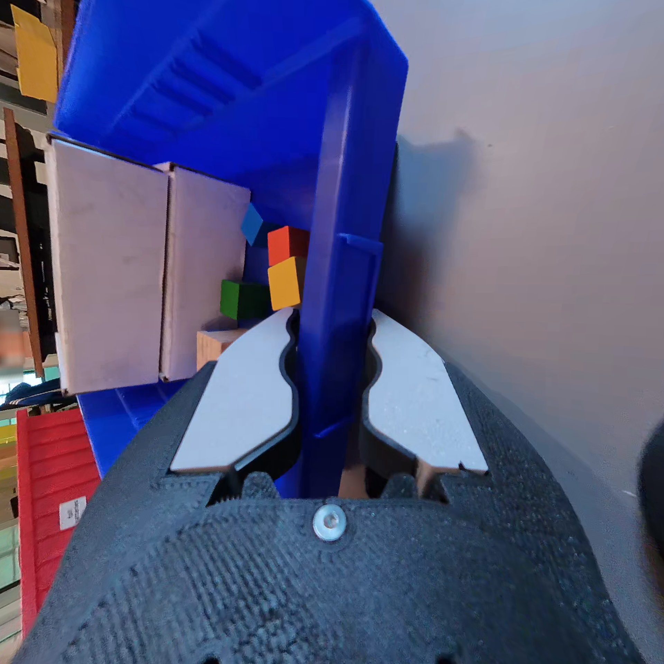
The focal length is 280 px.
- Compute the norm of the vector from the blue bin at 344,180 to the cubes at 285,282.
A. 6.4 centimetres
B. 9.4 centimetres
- A
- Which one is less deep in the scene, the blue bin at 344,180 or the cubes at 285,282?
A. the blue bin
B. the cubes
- A
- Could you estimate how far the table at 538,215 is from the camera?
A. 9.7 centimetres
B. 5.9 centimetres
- A
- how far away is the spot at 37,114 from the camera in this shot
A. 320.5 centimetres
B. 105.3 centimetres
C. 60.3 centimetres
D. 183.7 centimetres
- A
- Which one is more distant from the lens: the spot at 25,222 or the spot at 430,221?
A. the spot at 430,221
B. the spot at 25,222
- B
